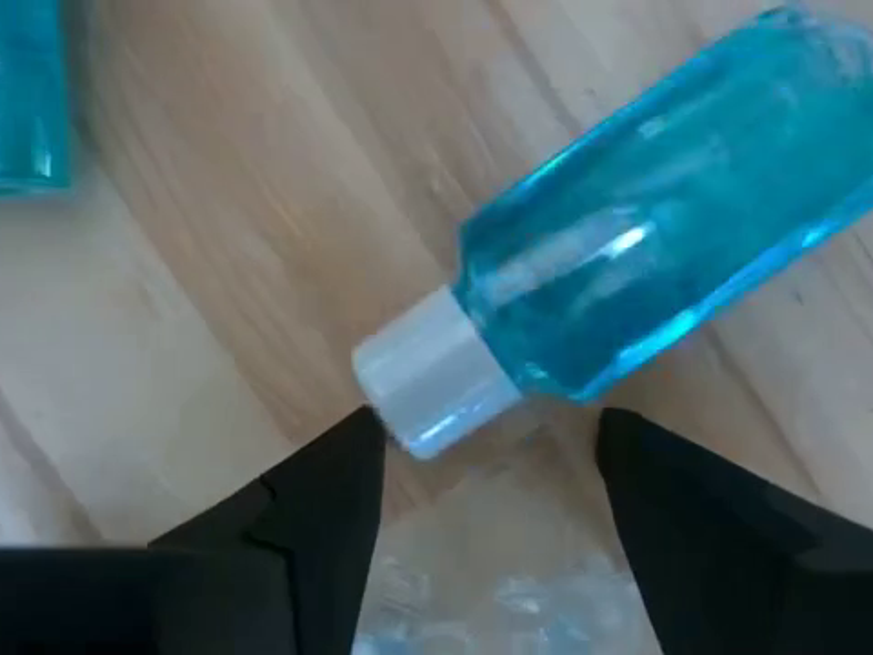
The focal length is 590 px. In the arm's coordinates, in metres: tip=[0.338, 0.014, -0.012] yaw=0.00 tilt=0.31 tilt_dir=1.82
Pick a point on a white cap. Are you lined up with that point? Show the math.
White cap: at (437, 373)
Going straight down, the gripper lands at: (495, 427)
Gap right in the picture ~ -0.009 m
Gap up in the picture ~ 0.013 m
Picture right, in the arm's axes = (cos(yaw), sin(yaw)) = (cos(0.00), sin(0.00)) = (1.000, 0.000)
Picture up, in the arm's axes = (-sin(yaw), cos(yaw)) = (0.000, 1.000)
Move = gap right * picture right + gap up * picture up = -0.009 * (1.000, 0.000) + 0.013 * (0.000, 1.000) = (-0.009, 0.013) m
Goal = tip + move = (0.338, 0.014) + (-0.009, 0.013) = (0.329, 0.027) m
Length of the move = sqrt((-0.009)**2 + 0.013**2) = 0.016 m
Lined up (within 0.02 m)? 0.016 < 0.02, so yes
